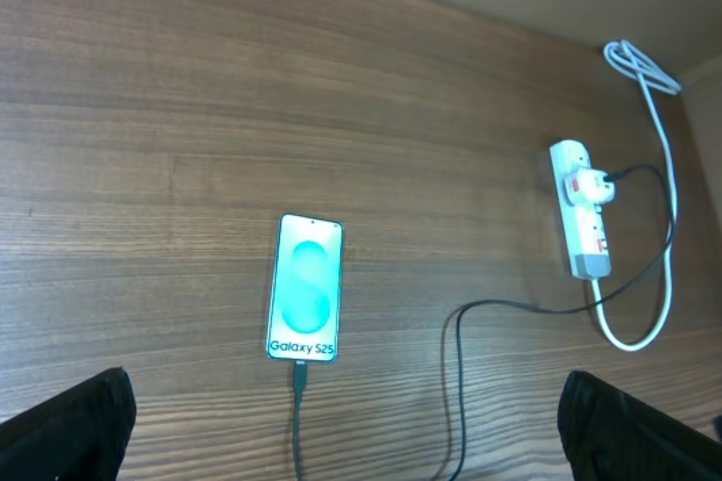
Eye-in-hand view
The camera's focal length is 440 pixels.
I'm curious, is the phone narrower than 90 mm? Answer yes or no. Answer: Yes
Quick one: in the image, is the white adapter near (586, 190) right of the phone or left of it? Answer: right
